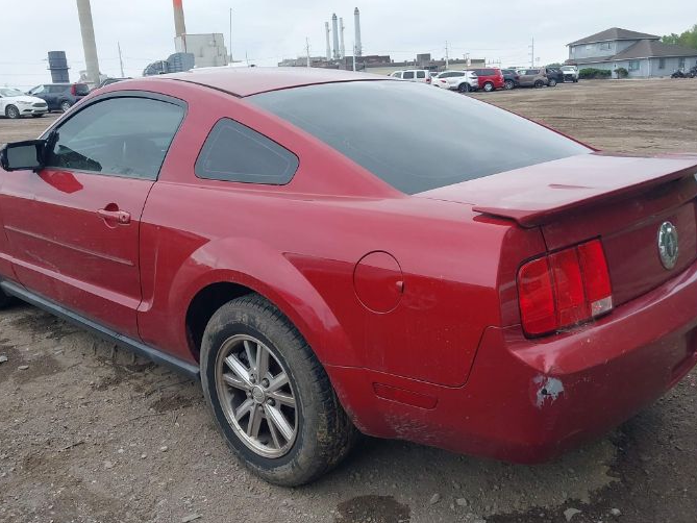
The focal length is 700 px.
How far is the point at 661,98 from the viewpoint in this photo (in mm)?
26980

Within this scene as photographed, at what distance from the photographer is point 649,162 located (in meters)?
2.58

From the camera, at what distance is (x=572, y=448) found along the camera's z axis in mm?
2131

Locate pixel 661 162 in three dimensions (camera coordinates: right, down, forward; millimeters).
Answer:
(1143, -363, 2580)

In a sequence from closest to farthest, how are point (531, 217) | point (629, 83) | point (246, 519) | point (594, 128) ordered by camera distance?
point (531, 217) < point (246, 519) < point (594, 128) < point (629, 83)

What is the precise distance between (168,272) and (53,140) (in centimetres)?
144

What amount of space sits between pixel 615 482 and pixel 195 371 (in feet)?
5.70

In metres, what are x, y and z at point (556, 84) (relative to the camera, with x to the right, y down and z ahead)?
(15.82, -13.41, 53.58)

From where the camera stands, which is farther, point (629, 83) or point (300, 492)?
point (629, 83)

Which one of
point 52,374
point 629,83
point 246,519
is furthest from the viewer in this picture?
point 629,83

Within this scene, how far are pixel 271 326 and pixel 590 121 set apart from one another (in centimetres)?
1730

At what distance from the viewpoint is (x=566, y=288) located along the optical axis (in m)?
2.03

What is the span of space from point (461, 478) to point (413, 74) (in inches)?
1683

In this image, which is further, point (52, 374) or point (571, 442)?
point (52, 374)

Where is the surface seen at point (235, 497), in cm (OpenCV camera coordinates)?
(-44, 91, 266)

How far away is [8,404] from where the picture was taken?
135 inches

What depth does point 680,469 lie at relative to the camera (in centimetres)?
269

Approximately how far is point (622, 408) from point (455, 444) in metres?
0.53

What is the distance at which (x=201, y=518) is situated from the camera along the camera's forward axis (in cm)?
253

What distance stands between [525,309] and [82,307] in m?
2.42

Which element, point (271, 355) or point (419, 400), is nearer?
point (419, 400)

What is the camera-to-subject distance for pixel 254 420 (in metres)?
2.74

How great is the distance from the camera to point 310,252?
2.35m
